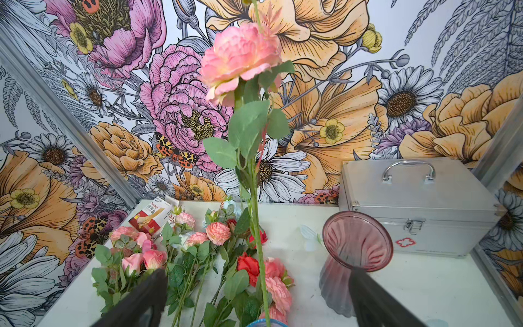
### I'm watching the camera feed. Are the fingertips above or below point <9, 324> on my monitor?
Above.

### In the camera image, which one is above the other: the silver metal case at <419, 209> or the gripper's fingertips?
The silver metal case at <419, 209>.

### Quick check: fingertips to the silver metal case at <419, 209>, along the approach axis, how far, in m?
0.238 m.

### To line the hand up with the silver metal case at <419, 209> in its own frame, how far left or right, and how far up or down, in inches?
12.8 in to the right and 5.5 in down.

